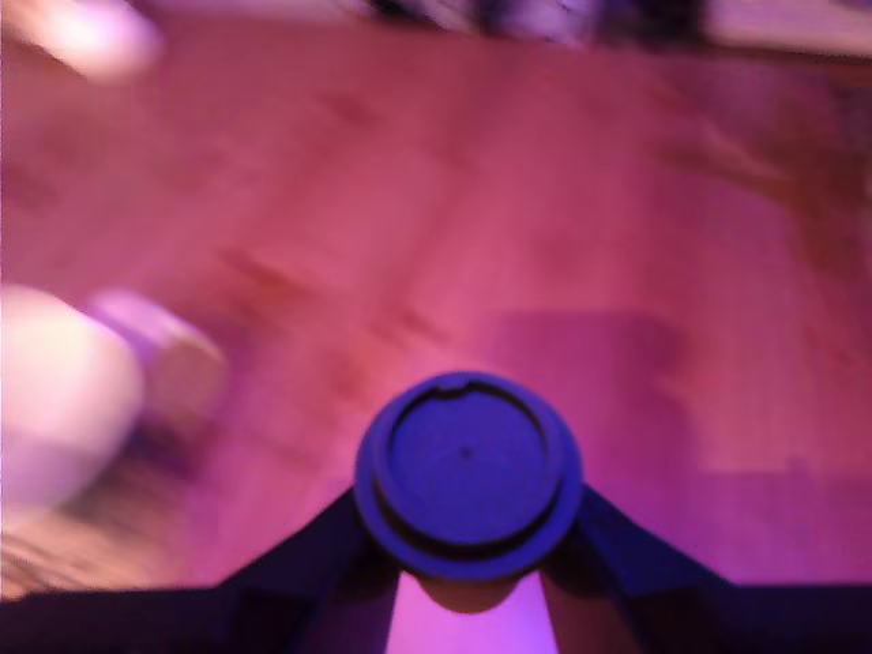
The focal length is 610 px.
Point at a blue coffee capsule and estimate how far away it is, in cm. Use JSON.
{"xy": [469, 474], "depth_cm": 8.8}
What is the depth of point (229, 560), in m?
0.231
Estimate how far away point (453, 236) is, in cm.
35.3
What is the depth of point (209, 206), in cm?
37.9
